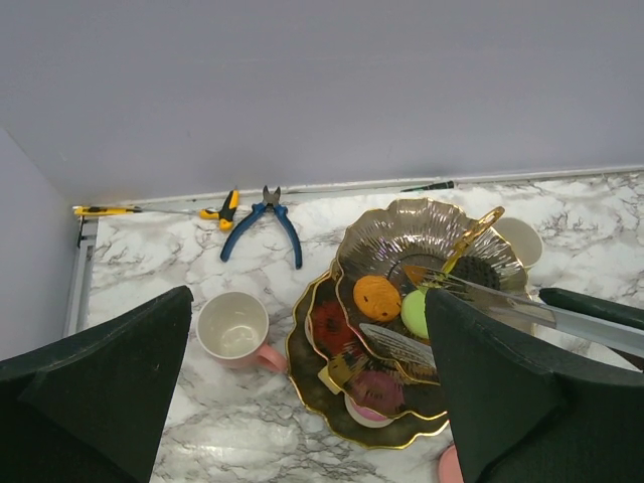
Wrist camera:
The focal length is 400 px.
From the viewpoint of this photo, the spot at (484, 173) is 73 cm away.
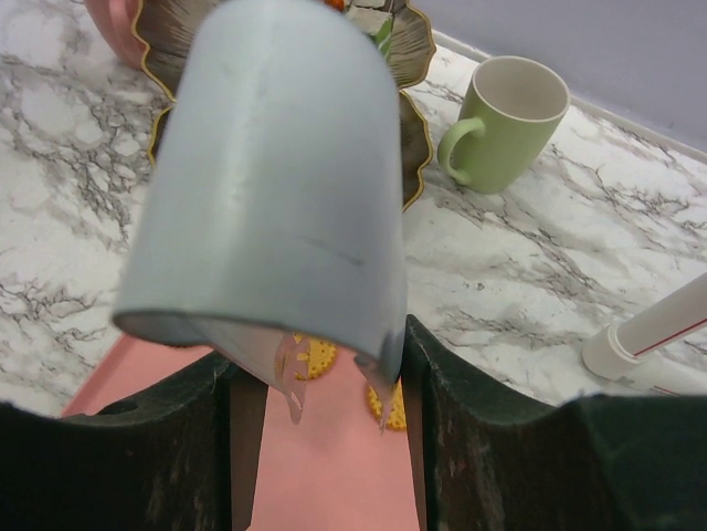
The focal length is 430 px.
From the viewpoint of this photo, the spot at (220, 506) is 9 cm away.
